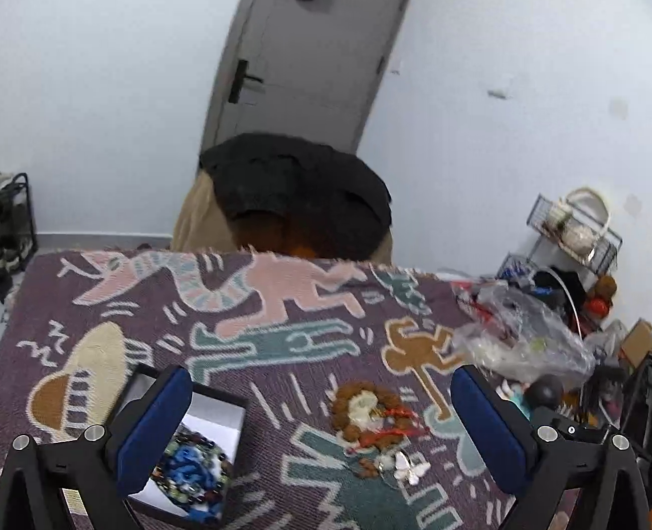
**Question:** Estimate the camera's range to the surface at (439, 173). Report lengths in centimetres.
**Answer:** The camera is 120 cm from the surface at (439, 173).

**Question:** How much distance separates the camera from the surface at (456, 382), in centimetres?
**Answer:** That's 10 cm.

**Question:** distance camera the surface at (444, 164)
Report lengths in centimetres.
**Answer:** About 117 cm from the camera.

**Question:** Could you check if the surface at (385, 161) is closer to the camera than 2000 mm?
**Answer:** yes

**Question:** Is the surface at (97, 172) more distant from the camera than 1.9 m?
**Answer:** no

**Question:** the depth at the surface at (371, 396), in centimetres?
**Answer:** It's 31 cm away.

